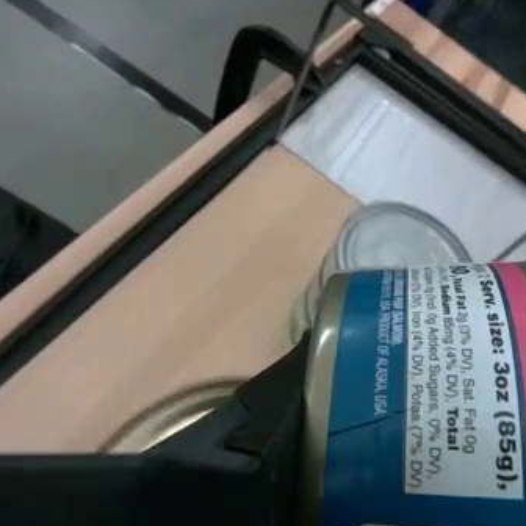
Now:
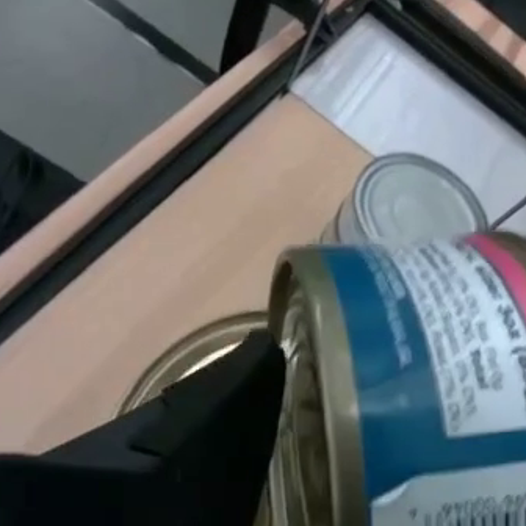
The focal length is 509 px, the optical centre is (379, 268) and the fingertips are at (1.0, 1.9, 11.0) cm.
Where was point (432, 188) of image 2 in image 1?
[419, 237]
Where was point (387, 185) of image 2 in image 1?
[372, 235]
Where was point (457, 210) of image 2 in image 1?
[444, 258]
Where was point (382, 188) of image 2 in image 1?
[367, 238]
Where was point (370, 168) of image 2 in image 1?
[355, 217]
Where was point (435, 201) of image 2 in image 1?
[421, 249]
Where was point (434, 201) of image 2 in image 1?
[420, 249]
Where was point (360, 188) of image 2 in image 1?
[344, 238]
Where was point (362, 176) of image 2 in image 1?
[346, 225]
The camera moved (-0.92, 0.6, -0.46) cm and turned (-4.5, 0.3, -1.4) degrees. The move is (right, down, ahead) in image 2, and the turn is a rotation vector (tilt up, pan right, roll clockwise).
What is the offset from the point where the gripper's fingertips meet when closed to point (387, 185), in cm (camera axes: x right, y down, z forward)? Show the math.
In image 1: (372, 235)
Lens distortion: small
Without the rotation = (372, 235) rotated by (4.5, -0.3, 1.4) degrees = (371, 194)
Disparity in x = 371 - 387 = -16 px
Pixels from centre = 371 - 379 = -8 px
Depth = (focal length * move right - pixels from centre * move ahead) / disparity = (509 * (-0.92) - (-8) * (-0.46)) / (-16) = (-468.28 - 3.68) / (-16) = -471.96 / (-16) = 29.5 cm
Right of the camera = (x - centre x) * depth / focal length = (387 - 379) * 29.5 / 509 = 0.5 cm
Down from the camera = (y - centre y) * depth / focal length = (185 - 268) * 29.5 / 509 = -4.8 cm
From the fingertips = (right, down, depth) - fingertips = (0.5, -4.8, 29.5) - (1.0, 1.9, 11.0) = (-0.5, -6.7, 18.5) cm
Between the fingers? no
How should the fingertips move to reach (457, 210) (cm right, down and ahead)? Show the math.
In image 1: (444, 258)
Lens distortion: small
Without the rotation = (444, 258) rotated by (4.5, -0.3, 1.4) degrees = (442, 219)
Disparity in x = 442 - 457 = -15 px
Pixels from centre = 442 - 379 = 63 px
Depth = (focal length * move right - pixels from centre * move ahead) / disparity = (509 * (-0.92) - 63 * (-0.46)) / (-15) = (-468.28 - (-28.98)) / (-15) = -439.3 / (-15) = 29.3 cm
Right of the camera = (x - centre x) * depth / focal length = (457 - 379) * 29.3 / 509 = 4.5 cm
Down from the camera = (y - centre y) * depth / focal length = (210 - 268) * 29.3 / 509 = -3.3 cm
From the fingertips = (right, down, depth) - fingertips = (4.5, -3.3, 29.3) - (1.0, 1.9, 11.0) = (3.5, -5.2, 18.3) cm
Between the fingers? no
